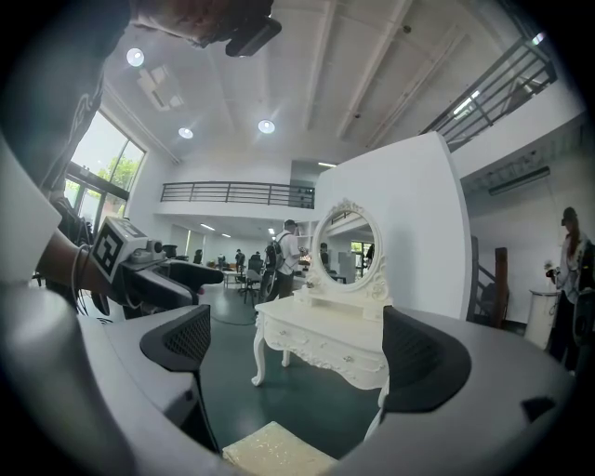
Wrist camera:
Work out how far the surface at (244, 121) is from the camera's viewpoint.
3.3m.
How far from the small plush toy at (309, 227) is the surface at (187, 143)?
I can't spot any small plush toy.
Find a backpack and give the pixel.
(279, 259)
